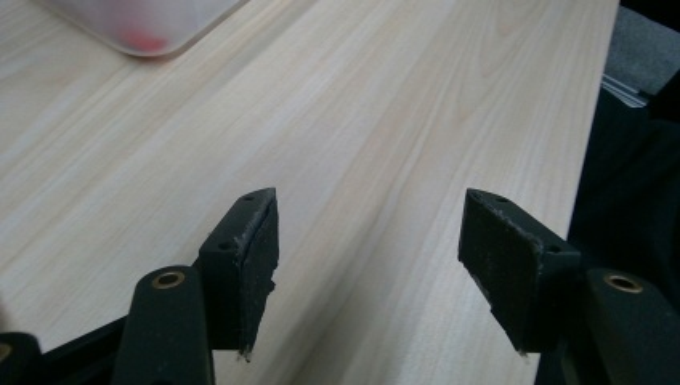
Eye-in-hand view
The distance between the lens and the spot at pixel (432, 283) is 14.6 cm.
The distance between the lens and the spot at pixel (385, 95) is 18.7 cm.
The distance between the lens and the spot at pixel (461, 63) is 20.7 cm.
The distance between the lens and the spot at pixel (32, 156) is 14.3 cm.
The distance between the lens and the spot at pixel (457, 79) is 20.1 cm.
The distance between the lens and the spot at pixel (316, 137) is 16.9 cm.
